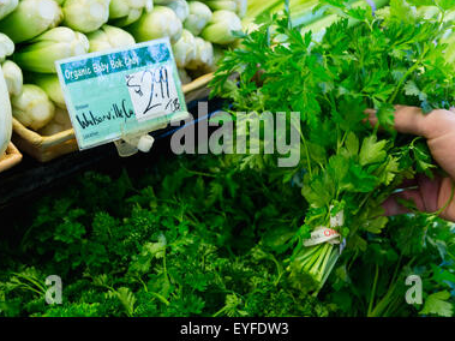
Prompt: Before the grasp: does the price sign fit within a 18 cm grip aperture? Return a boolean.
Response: true

